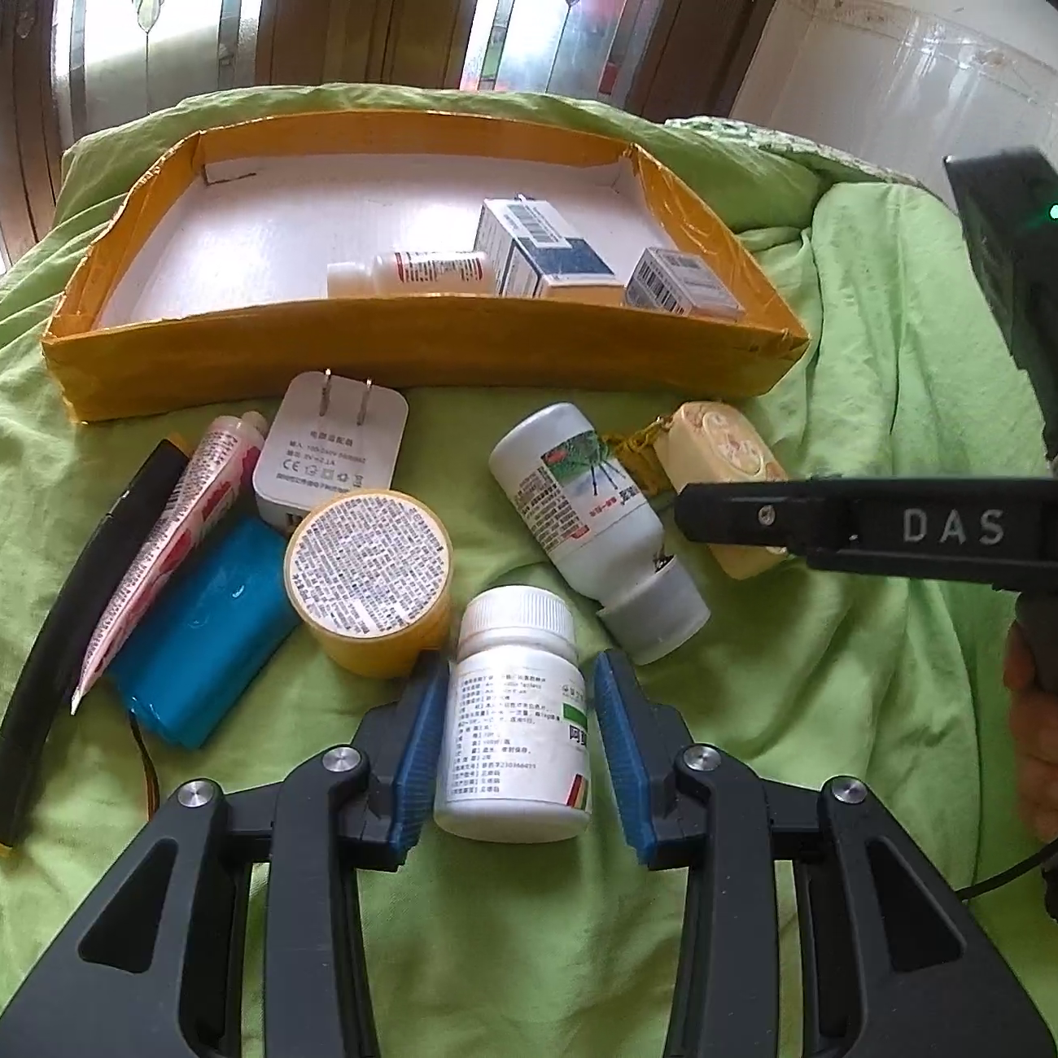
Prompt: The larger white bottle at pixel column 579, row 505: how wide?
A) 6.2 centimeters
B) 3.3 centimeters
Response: B

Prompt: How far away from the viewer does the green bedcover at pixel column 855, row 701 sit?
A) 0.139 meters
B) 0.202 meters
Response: A

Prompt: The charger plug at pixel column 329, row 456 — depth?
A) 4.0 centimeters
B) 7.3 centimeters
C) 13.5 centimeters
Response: C

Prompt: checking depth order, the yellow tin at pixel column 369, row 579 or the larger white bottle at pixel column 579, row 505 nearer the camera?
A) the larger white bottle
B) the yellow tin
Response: B

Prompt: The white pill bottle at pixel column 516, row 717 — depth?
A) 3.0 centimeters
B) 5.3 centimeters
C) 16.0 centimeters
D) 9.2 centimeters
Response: D

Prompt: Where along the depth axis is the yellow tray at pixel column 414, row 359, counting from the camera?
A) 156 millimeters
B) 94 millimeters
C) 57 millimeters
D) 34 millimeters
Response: A

